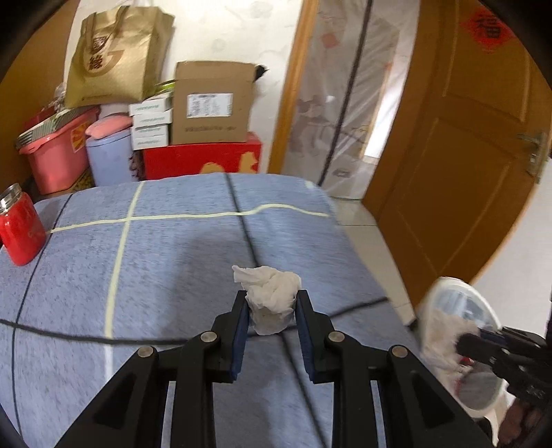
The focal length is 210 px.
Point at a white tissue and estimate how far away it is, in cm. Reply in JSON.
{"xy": [271, 288], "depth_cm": 11.2}
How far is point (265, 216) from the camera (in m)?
0.285
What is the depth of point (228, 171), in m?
0.676
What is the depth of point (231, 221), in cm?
26.9
